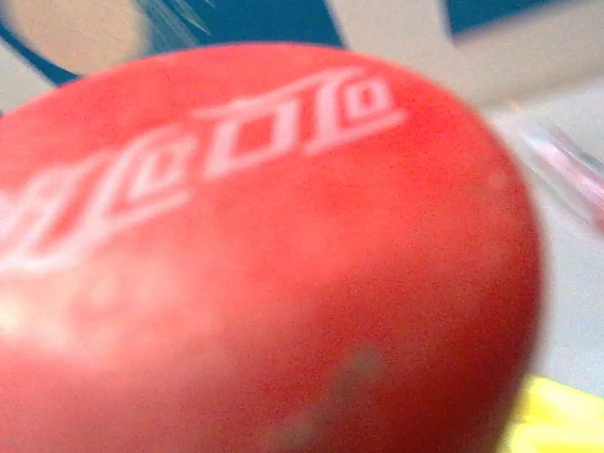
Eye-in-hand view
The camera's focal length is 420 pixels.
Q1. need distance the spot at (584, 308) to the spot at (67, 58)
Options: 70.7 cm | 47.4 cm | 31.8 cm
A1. 70.7 cm

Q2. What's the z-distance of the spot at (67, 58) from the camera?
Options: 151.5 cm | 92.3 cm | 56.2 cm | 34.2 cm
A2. 56.2 cm

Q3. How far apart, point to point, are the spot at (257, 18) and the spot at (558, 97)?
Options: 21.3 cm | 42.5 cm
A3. 42.5 cm

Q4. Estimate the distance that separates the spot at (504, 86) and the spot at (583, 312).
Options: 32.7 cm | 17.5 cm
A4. 32.7 cm

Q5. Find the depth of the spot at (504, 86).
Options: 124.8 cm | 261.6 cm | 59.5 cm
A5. 59.5 cm

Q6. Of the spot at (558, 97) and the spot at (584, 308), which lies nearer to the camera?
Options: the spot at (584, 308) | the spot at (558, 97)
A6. the spot at (584, 308)

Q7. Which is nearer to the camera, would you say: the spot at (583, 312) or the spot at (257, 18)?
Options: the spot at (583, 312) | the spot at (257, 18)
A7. the spot at (583, 312)

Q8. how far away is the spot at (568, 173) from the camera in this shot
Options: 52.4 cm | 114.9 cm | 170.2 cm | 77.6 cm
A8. 52.4 cm

